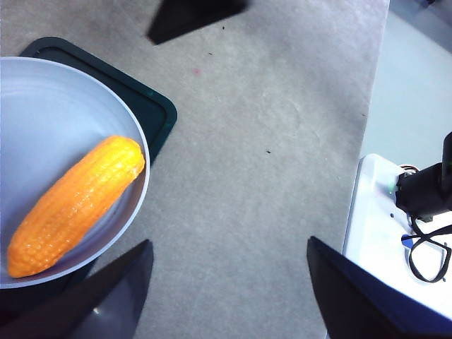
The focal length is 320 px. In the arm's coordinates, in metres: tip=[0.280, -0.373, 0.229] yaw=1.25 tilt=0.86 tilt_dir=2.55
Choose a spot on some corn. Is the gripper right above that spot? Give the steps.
Corn: at (61, 217)
Where the gripper would land: (168, 295)
Error right in the image ≈ -0.092 m
Error up in the image ≈ 0.051 m
Image right, in the arm's axes = (cos(yaw), sin(yaw)) = (cos(1.25), sin(1.25)) = (0.315, 0.949)
Image up, in the arm's axes = (-sin(yaw), cos(yaw)) = (-0.949, 0.315)
Move = error right × image right + error up × image up = -0.092 × (0.315, 0.949) + 0.051 × (-0.949, 0.315) = (-0.077, -0.071) m
New position = tip + move = (0.280, -0.373) + (-0.077, -0.071) = (0.203, -0.444) m
Distance to move = √((-0.077)² + (-0.071)²) = 0.105 m
Lined up (within 0.02 m)? 0.105 ≥ 0.02, so no
